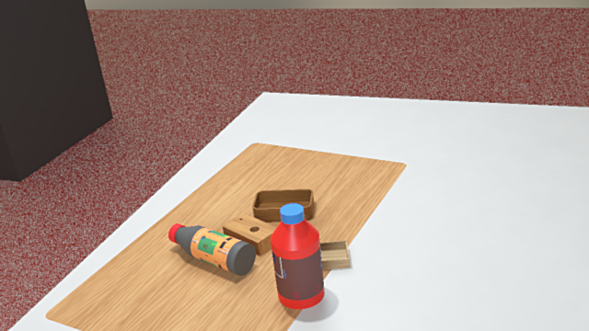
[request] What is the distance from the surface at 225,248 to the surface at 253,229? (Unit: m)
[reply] 0.092 metres
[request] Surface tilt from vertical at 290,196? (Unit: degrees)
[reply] 0°
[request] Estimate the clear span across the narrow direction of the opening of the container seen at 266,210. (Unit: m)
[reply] 0.056 metres
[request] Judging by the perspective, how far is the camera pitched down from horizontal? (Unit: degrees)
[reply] 27°
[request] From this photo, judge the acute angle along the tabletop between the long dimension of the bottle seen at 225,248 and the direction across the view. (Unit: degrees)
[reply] 37°
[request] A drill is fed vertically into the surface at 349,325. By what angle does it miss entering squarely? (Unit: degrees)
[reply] 0°
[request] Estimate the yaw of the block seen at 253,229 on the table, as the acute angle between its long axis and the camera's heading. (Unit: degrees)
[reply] 44°
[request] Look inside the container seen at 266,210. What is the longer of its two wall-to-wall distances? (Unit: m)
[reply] 0.092 metres
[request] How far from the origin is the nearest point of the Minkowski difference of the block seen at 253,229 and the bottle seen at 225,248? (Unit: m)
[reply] 0.018 metres
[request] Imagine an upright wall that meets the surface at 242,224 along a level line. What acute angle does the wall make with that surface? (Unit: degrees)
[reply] 90°
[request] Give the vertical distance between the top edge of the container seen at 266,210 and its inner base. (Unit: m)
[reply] 0.023 metres
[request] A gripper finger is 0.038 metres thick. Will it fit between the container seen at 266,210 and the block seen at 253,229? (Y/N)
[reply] N
